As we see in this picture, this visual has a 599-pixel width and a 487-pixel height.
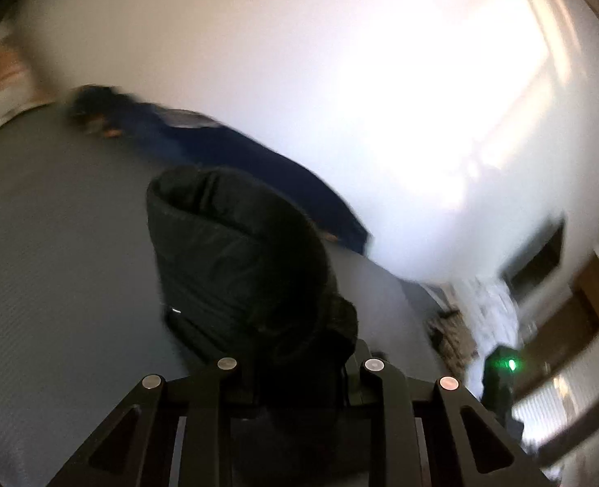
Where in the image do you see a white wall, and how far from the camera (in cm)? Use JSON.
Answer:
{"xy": [339, 76], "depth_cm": 44.5}

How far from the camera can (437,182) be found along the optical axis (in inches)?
25.80

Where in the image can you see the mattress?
[54,260]

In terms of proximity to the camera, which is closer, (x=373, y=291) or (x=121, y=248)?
(x=121, y=248)

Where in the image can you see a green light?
(513, 365)

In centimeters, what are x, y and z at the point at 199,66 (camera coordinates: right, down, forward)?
(-20.2, -36.3, 39.1)

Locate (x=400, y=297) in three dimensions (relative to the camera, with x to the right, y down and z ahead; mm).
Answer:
(331, 174, 763)

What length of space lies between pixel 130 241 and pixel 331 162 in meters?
0.472

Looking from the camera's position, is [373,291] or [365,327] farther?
[373,291]

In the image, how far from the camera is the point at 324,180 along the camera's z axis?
615 millimetres

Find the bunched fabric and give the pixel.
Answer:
(237, 260)

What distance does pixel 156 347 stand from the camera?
0.690 ft

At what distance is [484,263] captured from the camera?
102.0 centimetres

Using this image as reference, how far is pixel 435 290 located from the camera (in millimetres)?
1002

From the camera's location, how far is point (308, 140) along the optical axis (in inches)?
21.36

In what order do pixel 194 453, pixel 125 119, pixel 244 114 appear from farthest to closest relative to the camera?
pixel 244 114 → pixel 125 119 → pixel 194 453

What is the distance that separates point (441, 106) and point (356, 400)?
67.5 cm

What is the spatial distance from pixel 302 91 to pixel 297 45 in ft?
0.347

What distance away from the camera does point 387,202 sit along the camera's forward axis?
69.0 cm

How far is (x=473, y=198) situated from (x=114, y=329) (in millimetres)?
980

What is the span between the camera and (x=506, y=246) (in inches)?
37.88
